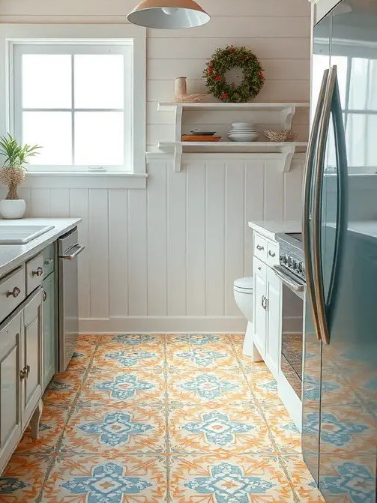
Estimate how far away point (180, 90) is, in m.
4.41
